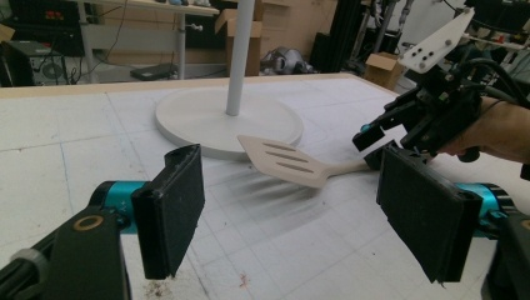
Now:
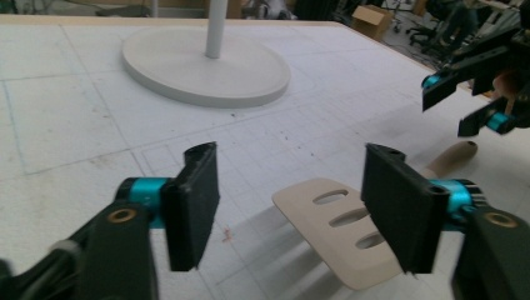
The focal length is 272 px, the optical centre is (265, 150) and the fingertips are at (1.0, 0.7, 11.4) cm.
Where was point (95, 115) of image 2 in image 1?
[131, 170]
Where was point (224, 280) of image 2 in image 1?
out of view
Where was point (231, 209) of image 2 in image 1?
[248, 256]
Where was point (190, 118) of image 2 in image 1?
[212, 171]
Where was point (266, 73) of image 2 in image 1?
[281, 126]
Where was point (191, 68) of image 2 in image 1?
[214, 125]
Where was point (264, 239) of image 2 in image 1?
[277, 285]
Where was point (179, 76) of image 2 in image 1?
[203, 134]
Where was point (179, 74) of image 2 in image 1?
[203, 131]
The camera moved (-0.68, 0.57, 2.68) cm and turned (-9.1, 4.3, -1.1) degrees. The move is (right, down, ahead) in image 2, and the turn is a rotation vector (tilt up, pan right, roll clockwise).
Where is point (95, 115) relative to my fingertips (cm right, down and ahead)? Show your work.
Match in image 1: (131, 170)
Lens distortion: small
Corrected for the turn = (131, 170) rotated by (9.1, -4.3, 1.1) degrees = (104, 124)
Shift in x = 104 - 95 = 9 px, too small to triangulate
Depth by eye: about 23.3 cm
Right of the camera = (x - centre x) * depth / focal length = (95 - 265) * 23.3 / 272 = -14.6 cm
Down from the camera = (y - centre y) * depth / focal length = (115 - 150) * 23.3 / 272 = -3.0 cm
Offset = (right, down, depth) - fingertips = (-14.6, -3.0, 23.3) - (1.0, 0.7, 11.4) = (-15.6, -3.7, 11.9) cm
Between the fingers? no
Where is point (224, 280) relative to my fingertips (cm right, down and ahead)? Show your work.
Match in image 1: out of view, so can't triangulate
Depth by eye: about 15.4 cm
Right of the camera = (x - centre x) * depth / focal length = (224 - 265) * 15.4 / 272 = -2.3 cm
Down from the camera = (y - centre y) * depth / focal length = (280 - 150) * 15.4 / 272 = 7.4 cm
Offset = (right, down, depth) - fingertips = (-2.3, 7.4, 15.4) - (1.0, 0.7, 11.4) = (-3.3, 6.7, 4.0) cm
Between the fingers? no
